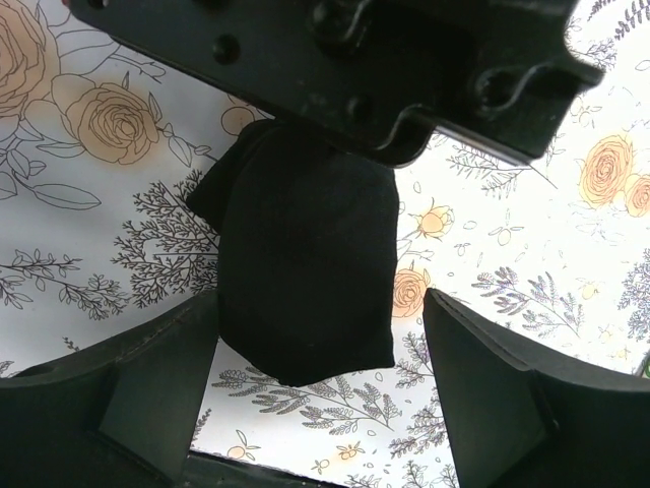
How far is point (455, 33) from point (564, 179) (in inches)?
8.33

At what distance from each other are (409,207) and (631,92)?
0.148 metres

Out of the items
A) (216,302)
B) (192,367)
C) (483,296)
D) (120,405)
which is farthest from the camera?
(483,296)

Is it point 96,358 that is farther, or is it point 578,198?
point 578,198

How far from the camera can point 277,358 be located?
14.5 centimetres

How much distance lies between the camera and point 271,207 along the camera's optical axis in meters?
0.128

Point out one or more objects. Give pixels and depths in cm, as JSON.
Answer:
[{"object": "underwear", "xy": [305, 264], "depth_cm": 13.3}]

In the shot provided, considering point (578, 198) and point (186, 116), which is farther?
point (578, 198)

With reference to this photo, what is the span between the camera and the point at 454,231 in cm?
20.3

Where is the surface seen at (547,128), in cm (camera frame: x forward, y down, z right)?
(4.8, -1.5, 2.7)

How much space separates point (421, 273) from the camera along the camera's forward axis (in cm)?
20.3

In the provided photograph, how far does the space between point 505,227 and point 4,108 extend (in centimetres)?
22.0

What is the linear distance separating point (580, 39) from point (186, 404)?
9.32 inches

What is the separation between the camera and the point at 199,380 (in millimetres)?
125

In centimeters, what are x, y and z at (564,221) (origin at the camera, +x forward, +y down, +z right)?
(22.8, -1.6, 13.8)

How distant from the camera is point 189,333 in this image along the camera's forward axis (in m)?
0.115

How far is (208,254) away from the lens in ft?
0.533

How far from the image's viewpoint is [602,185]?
23.1 cm
